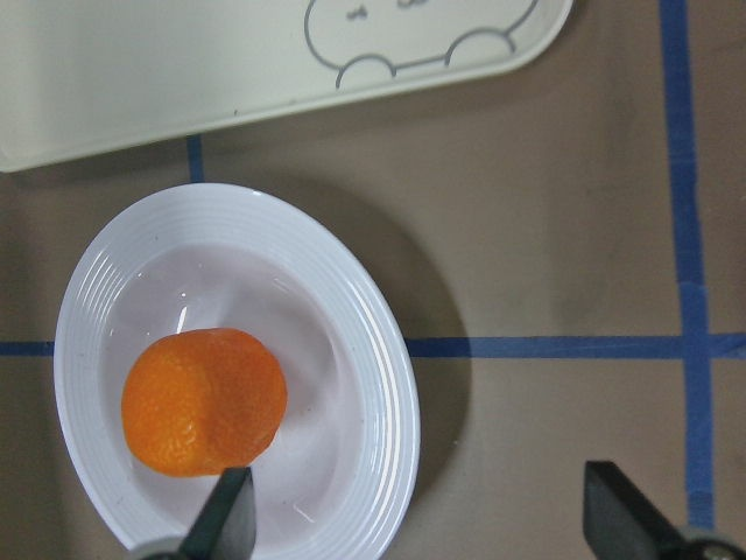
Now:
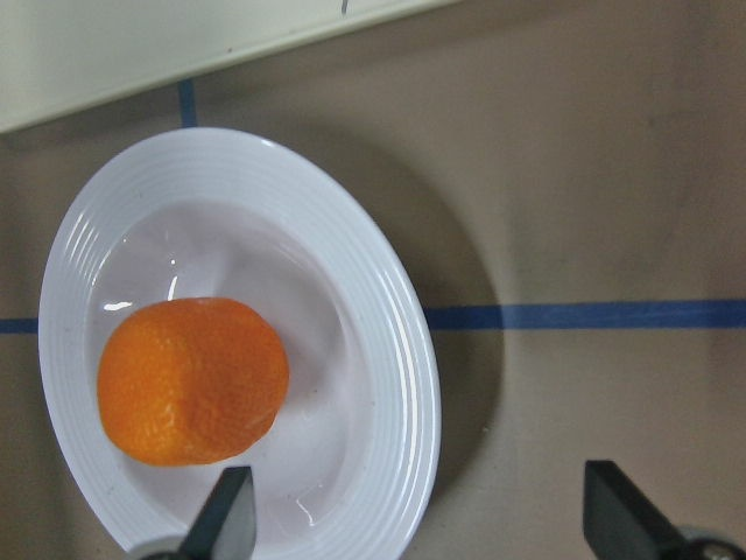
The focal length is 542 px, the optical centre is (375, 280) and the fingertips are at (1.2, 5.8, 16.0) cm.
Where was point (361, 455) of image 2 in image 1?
[351, 465]
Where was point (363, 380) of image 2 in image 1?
[353, 401]
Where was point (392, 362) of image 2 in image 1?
[378, 385]
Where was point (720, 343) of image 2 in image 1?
[643, 370]
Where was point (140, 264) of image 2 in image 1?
[152, 296]
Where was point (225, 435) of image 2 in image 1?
[237, 449]
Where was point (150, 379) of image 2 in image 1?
[174, 401]
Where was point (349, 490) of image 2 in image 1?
[340, 496]
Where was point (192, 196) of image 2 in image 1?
[203, 240]
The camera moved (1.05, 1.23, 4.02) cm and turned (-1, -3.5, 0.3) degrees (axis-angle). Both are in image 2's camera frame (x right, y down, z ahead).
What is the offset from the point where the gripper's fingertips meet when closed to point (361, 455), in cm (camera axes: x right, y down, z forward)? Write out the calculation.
In image 1: (351, 465)
Lens distortion: small
Without the rotation = (351, 465) rotated by (1, 3.5, -0.3) degrees = (385, 454)
Parallax in x = 385 - 361 = 24 px
Pixels from centre = 385 - 375 = 10 px
Depth = (focal length * move right - pixels from centre * move ahead) / parallax = (542 * 1.05 - 10 * 4.02) / 24 = (569.1 - 40.2) / 24 = 528.9 / 24 = 22.0 cm
Right of the camera = (x - centre x) * depth / focal length = (361 - 375) * 22.0 / 542 = -0.6 cm
Down from the camera = (y - centre y) * depth / focal length = (455 - 280) * 22.0 / 542 = 7.1 cm
Offset = (right, down, depth) - fingertips = (-0.6, 7.1, 22.0) - (1.2, 5.8, 16.0) = (-1.8, 1.3, 6.0) cm
Is that point where the fingertips would close? no
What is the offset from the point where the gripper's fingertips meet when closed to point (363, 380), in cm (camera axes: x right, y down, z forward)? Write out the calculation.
In image 1: (353, 401)
Lens distortion: small
Without the rotation = (353, 401) rotated by (1, 3.5, -0.3) degrees = (387, 391)
Parallax in x = 387 - 363 = 24 px
Pixels from centre = 387 - 375 = 12 px
Depth = (focal length * move right - pixels from centre * move ahead) / parallax = (542 * 1.05 - 12 * 4.02) / 24 = (569.1 - 48.24) / 24 = 520.86 / 24 = 21.7 cm
Right of the camera = (x - centre x) * depth / focal length = (363 - 375) * 21.7 / 542 = -0.5 cm
Down from the camera = (y - centre y) * depth / focal length = (380 - 280) * 21.7 / 542 = 4.0 cm
Offset = (right, down, depth) - fingertips = (-0.5, 4.0, 21.7) - (1.2, 5.8, 16.0) = (-1.7, -1.8, 5.7) cm
Is that point where the fingertips would close? no
